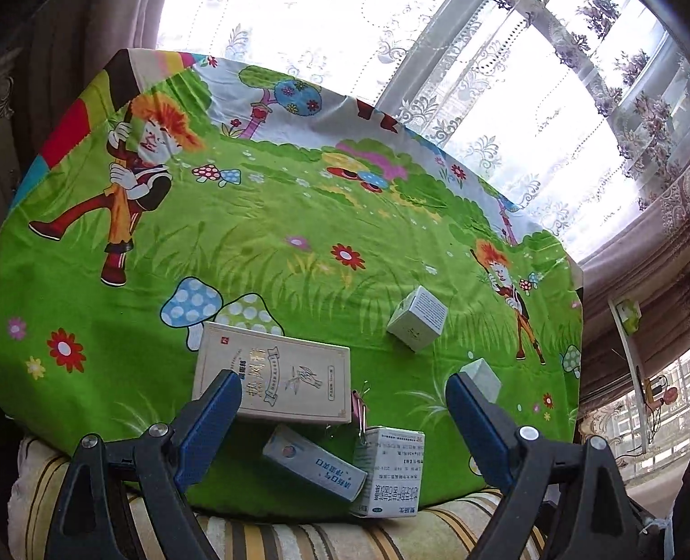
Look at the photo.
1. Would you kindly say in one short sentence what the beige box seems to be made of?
It seems to be made of cardboard.
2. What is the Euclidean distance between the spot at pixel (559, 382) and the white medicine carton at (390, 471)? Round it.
about 42 cm
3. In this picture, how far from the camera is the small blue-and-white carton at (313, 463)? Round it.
about 15 cm
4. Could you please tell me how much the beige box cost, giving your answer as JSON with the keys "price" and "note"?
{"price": null, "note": "I'm sorry, but the price can't be told from this photo."}
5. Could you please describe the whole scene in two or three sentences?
Several boxes, one beige and the others mostly white or blue and white, lie on a bright green cloth printed with cartoon figures, flowers and mushrooms. Two dark gripper arms reach in from the bottom of the view. Behind the cloth, light comes through sheer patterned curtains at a window.
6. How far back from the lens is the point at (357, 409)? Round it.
about 19 cm
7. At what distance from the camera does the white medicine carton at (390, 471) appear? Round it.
about 16 cm
